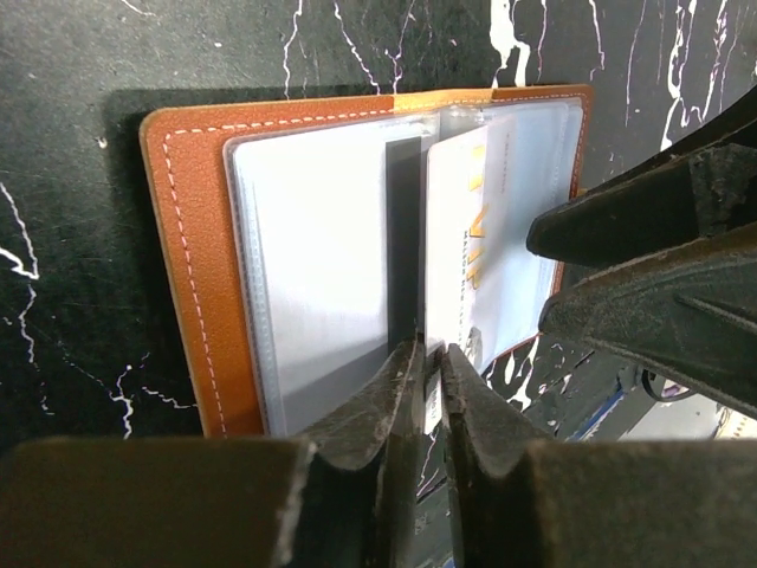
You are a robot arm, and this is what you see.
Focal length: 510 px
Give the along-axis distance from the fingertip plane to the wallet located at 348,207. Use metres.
The wallet located at 348,207: 0.010 m.
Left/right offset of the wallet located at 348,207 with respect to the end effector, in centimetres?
Around 1.9 cm left.
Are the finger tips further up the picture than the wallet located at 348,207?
No.
